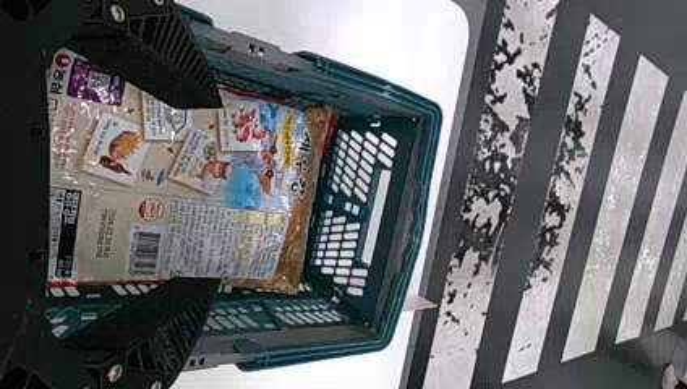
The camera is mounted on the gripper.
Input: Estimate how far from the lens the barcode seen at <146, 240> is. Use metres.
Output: 0.249 m
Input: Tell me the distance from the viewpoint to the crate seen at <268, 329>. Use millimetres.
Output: 266 mm
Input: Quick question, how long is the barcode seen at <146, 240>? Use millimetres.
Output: 31 mm
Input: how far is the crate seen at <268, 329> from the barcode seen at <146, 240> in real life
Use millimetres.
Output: 110 mm
